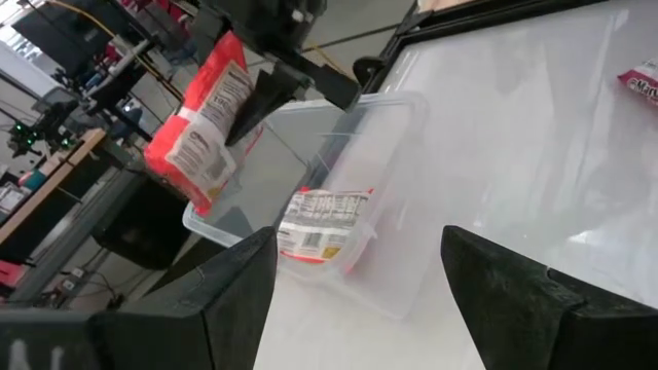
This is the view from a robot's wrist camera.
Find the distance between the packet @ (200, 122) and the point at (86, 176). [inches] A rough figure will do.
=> It comes to 104 in.
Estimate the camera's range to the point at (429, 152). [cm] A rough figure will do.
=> 46 cm.
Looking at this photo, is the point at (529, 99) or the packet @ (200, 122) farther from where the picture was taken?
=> The point at (529, 99), I'd say.
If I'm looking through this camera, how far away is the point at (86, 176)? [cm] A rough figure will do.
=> Roughly 233 cm from the viewpoint.
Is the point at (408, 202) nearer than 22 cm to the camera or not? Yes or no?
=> No.
